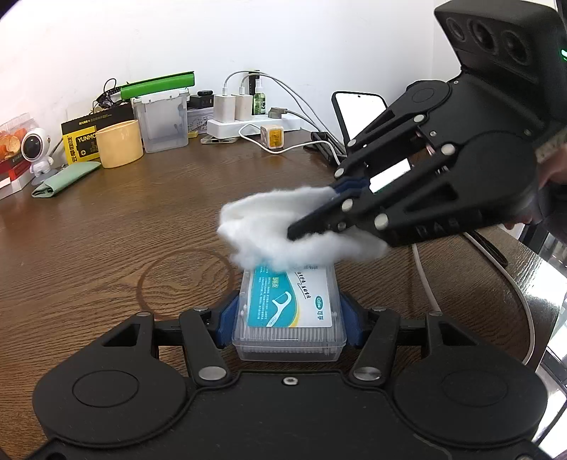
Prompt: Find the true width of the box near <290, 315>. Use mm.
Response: Around 49 mm across.

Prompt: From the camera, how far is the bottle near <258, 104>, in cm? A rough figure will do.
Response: Maybe 61 cm.

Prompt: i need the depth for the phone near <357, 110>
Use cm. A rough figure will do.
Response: It's 28 cm away.

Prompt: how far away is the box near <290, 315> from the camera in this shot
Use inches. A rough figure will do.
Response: I'd estimate 5 in.

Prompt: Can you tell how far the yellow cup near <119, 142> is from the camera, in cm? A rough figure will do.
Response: Roughly 39 cm.

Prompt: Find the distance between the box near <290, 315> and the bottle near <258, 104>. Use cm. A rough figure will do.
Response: ~62 cm

